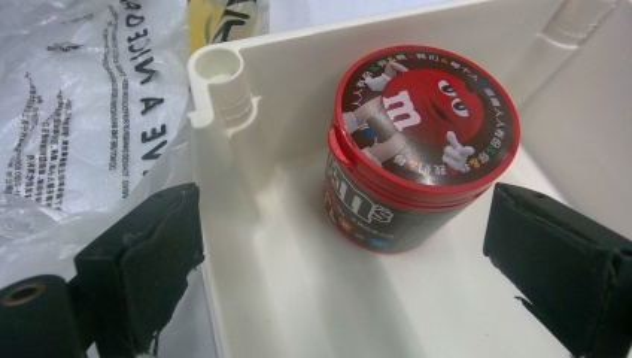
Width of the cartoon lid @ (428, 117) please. 2.4 in
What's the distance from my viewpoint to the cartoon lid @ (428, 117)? 4.2 in
